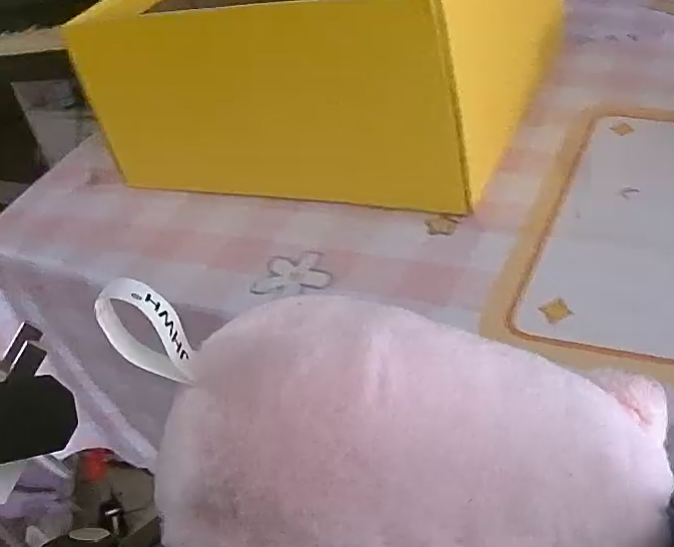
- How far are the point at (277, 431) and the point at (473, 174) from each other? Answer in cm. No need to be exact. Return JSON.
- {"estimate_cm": 27}
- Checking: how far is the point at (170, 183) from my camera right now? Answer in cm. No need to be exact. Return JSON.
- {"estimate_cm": 45}
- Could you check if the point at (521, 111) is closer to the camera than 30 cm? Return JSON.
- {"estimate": false}
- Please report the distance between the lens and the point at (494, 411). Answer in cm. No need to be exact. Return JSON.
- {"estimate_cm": 10}
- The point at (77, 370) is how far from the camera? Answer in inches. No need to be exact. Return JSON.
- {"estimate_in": 20}
